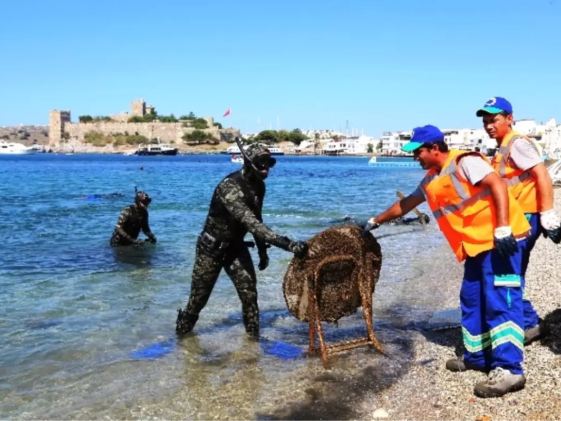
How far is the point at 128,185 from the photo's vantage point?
44.4 metres

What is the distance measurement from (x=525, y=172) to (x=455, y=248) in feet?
3.20

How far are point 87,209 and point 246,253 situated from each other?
1892 centimetres

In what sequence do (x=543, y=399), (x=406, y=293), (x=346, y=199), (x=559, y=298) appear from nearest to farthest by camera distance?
(x=543, y=399) < (x=559, y=298) < (x=406, y=293) < (x=346, y=199)

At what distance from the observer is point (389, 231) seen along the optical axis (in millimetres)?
16852

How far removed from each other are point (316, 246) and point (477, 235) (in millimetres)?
1424

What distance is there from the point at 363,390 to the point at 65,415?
242 cm

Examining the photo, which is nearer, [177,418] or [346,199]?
[177,418]

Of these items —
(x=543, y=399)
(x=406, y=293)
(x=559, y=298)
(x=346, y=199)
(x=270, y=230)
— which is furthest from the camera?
(x=346, y=199)

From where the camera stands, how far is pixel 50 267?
37.0 ft

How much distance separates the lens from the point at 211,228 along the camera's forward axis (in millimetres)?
5958

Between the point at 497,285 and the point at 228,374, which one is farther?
the point at 228,374

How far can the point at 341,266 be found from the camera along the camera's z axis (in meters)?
5.55

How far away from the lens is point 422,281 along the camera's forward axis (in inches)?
386

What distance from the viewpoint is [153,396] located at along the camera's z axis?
5010mm

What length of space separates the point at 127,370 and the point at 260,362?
1273 mm

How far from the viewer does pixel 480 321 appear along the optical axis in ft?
15.5

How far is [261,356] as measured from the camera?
234 inches

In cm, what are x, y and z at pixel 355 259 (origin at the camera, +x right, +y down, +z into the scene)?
(70, 45, 553)

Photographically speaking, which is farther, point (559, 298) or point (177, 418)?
point (559, 298)

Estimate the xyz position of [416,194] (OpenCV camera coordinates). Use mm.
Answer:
(1170, -139, 5142)

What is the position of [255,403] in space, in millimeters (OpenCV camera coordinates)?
(-199, 1564, 4802)

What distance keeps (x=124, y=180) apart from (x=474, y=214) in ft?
165
